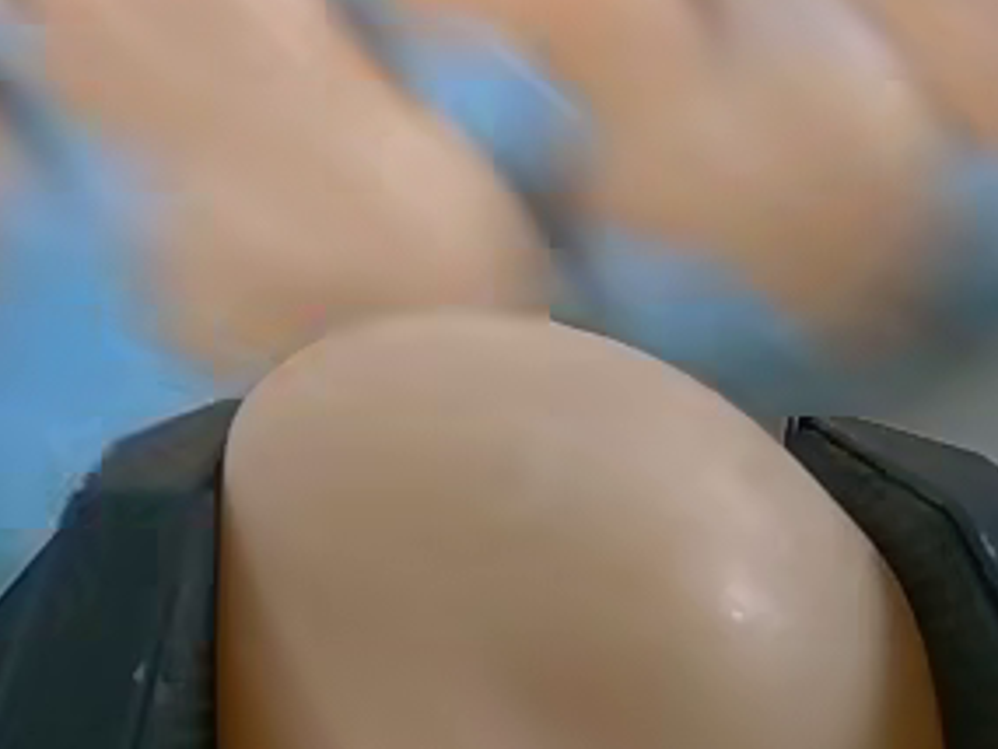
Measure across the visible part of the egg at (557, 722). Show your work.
Real span ≈ 3.8 cm
Opposite edges: (222, 722), (936, 722)
Apparent span = 936 − 222 = 714 px
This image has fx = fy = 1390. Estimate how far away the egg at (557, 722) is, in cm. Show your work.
Depth = focal length × real span ÷ apparent span = 1390 × 3.8 ÷ 714 = 7.4 cm
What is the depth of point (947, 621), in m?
0.072
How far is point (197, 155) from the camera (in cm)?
16.2
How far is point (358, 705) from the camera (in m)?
0.071
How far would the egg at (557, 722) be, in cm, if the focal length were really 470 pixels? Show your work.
Depth = focal length × real span ÷ apparent span = 470 × 3.8 ÷ 714 = 2.5 cm
